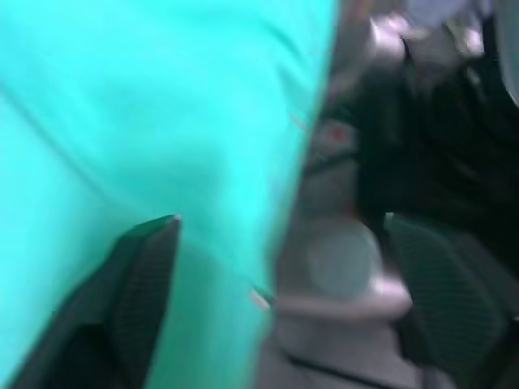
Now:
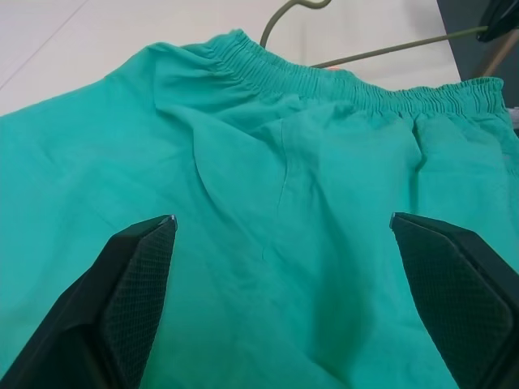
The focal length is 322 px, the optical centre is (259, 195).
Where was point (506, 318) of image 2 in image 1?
on the gripper
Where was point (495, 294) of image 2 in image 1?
on the gripper
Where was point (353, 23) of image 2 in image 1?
out of view
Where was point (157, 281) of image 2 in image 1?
on the gripper
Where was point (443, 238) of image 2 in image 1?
on the gripper
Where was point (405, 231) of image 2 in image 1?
on the gripper
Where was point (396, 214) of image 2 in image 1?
on the gripper
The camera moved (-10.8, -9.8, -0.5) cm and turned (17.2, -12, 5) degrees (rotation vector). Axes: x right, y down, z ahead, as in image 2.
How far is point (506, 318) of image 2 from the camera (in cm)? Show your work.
In image 1: it moves with the camera, so can't triangulate
Estimated depth ≈ 5.9 cm
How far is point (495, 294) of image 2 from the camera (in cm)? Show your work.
In image 1: it moves with the camera, so can't triangulate
Estimated depth ≈ 6.1 cm
